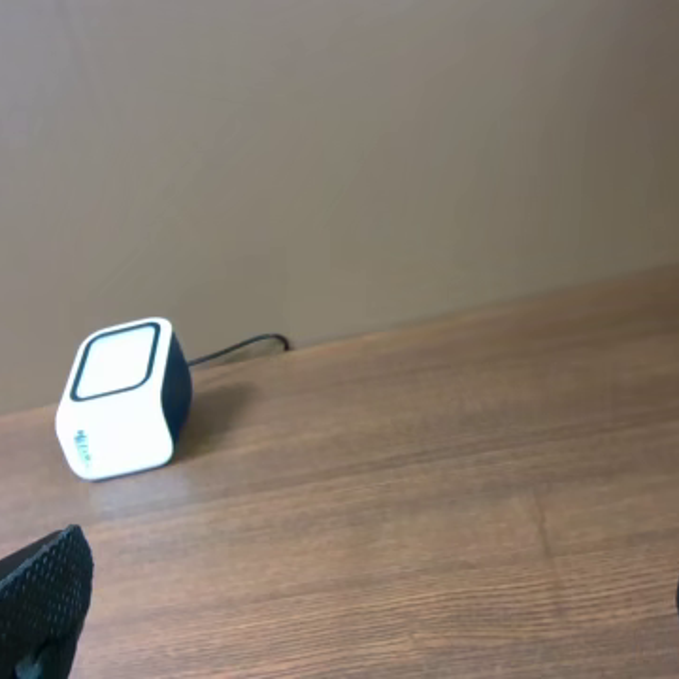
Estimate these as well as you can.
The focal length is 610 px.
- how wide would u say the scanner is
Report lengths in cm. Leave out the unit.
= 11.1
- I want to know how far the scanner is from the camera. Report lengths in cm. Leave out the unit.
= 48.1
